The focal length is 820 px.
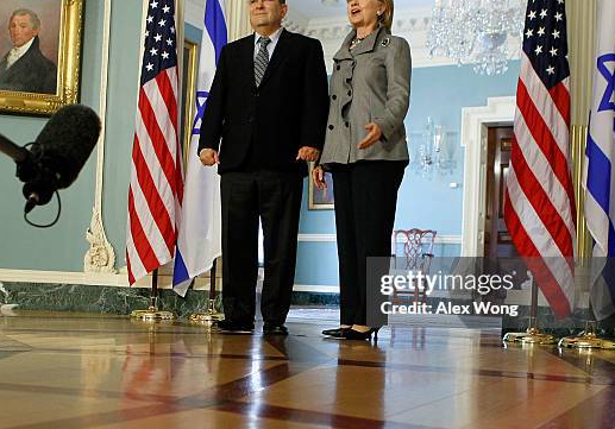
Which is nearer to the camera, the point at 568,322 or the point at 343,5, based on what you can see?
the point at 568,322

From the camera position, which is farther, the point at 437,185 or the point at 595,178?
the point at 437,185

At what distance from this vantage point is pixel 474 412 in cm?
169

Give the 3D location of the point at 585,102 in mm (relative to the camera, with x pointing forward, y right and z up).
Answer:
(4343, 1478, 594)

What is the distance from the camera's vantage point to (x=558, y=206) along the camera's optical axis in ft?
13.5

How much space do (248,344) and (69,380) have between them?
1.30 m

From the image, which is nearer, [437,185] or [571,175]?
[571,175]

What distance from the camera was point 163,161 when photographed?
5061 mm

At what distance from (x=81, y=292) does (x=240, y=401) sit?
4058mm

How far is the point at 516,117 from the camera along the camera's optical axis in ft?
14.0

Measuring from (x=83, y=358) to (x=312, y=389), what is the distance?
84cm

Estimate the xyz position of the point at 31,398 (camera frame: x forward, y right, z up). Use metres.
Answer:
(1.63, -0.55, -0.37)

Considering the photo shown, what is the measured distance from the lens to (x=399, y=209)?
11362mm

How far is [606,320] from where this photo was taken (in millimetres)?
4068

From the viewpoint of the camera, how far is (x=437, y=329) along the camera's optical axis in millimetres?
5291

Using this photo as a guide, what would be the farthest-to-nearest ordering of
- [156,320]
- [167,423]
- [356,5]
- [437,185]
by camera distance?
[437,185], [156,320], [356,5], [167,423]

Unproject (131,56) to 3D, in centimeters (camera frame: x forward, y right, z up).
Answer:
(568, -123, 110)

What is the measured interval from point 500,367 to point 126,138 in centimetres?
361

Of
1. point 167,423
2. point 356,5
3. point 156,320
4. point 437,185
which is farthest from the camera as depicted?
point 437,185

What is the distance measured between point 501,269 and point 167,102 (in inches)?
276

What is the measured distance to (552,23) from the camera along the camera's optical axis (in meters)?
4.30

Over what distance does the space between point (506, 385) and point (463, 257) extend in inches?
341

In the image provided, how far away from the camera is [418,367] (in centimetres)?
261
